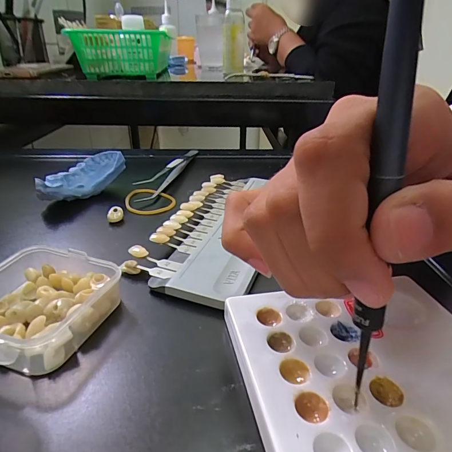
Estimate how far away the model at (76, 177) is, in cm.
26.9
